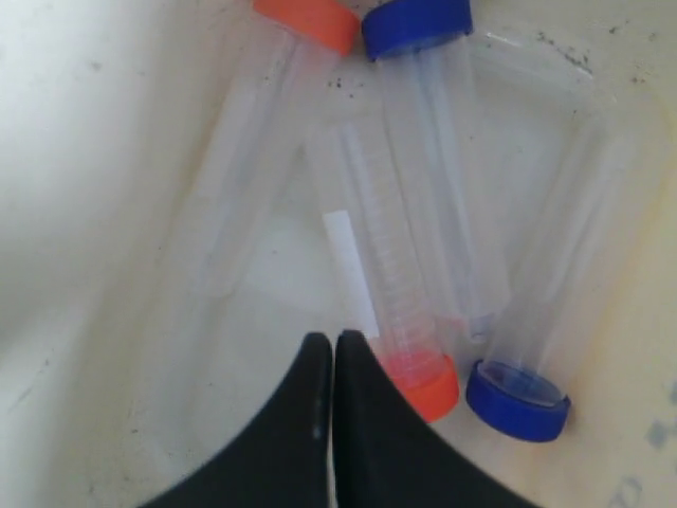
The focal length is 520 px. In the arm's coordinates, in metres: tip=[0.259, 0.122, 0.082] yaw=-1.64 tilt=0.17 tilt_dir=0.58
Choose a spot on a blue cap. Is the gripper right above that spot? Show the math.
Blue cap: pixel (398, 26)
Spot straight below the gripper: (354, 271)
Gap right in the image ≈ 0.012 m
Gap up in the image ≈ 0.083 m
Image right, in the arm's axes = (cos(yaw), sin(yaw)) = (cos(-1.64), sin(-1.64)) = (-0.069, -0.998)
Image up, in the arm's axes = (-sin(yaw), cos(yaw)) = (0.998, -0.069)
Move = gap right * image right + gap up * image up = 0.012 * (-0.069, -0.998) + 0.083 * (0.998, -0.069) = (0.082, -0.018) m
Goal = tip + move = (0.259, 0.122) + (0.082, -0.018) = (0.341, 0.104) m
Distance to move = sqrt(0.082^2 + (-0.018)^2) = 0.084 m
Lined up (within 0.02 m)? 0.084 >= 0.02, so no
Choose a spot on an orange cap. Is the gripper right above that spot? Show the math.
Orange cap: pixel (323, 20)
Spot straight below the gripper: (354, 271)
Gap right in the image ≈ -0.010 m
Gap up in the image ≈ 0.085 m
Image right, in the arm's axes = (cos(yaw), sin(yaw)) = (cos(-1.64), sin(-1.64)) = (-0.069, -0.998)
Image up, in the arm's axes = (-sin(yaw), cos(yaw)) = (0.998, -0.069)
Move = gap right * image right + gap up * image up = -0.010 * (-0.069, -0.998) + 0.085 * (0.998, -0.069) = (0.086, 0.004) m
Goal = tip + move = (0.259, 0.122) + (0.086, 0.004) = (0.345, 0.126) m
Distance to move = sqrt(0.086^2 + 0.004^2) = 0.086 m
Lined up (within 0.02 m)? 0.086 >= 0.02, so no
